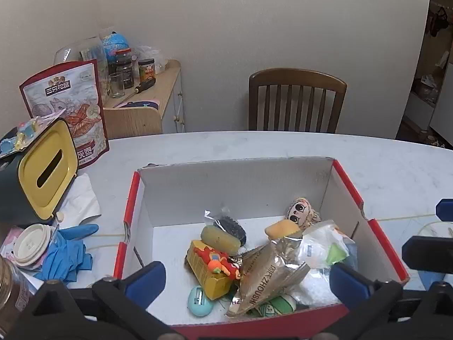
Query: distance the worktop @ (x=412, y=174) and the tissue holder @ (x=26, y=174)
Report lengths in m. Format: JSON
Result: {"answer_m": 0.799}
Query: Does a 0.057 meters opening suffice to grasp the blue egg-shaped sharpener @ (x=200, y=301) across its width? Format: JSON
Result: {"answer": true}
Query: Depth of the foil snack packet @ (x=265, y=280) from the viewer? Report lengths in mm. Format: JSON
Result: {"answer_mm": 249}
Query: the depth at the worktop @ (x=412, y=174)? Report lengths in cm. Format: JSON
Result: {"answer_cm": 55.9}
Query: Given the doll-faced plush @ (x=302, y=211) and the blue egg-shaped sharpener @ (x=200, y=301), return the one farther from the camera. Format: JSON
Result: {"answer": "doll-faced plush"}
